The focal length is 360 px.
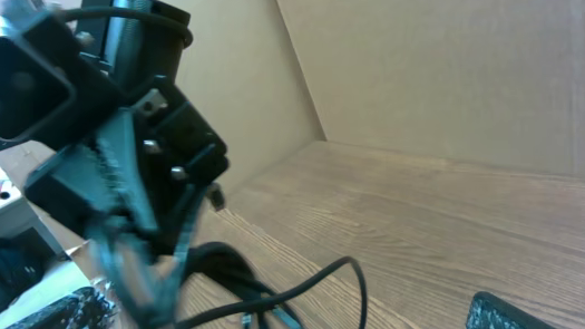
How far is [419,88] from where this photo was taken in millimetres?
753

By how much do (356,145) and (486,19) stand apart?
1.633 feet

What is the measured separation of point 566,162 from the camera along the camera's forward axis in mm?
583

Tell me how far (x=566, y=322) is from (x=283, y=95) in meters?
0.887

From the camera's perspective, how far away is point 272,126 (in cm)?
111.5

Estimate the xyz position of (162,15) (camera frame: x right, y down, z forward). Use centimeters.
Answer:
(-8.9, -10.2, 25.0)

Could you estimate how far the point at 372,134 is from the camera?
94.7 cm

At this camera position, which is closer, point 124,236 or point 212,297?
point 124,236

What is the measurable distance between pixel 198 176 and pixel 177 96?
4.8cm

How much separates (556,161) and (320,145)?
64.5cm

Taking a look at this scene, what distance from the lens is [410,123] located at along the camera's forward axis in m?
0.820

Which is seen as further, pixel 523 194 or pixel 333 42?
pixel 333 42

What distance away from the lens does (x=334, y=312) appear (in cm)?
52.2

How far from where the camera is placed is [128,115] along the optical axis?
0.608 feet

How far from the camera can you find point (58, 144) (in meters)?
0.193

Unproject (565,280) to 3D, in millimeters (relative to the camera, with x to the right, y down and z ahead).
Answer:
(334, 142, 433)

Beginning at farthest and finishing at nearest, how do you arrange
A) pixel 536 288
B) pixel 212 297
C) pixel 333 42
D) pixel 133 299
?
pixel 333 42 → pixel 212 297 → pixel 536 288 → pixel 133 299

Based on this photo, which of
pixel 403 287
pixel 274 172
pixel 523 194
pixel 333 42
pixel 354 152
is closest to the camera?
pixel 403 287

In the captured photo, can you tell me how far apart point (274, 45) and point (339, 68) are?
24.4 centimetres

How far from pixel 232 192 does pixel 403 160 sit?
500mm

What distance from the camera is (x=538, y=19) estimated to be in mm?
523

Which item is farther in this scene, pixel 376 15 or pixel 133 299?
pixel 376 15

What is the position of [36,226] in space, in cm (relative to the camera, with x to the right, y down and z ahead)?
(-214.8, 52.3, 299.3)
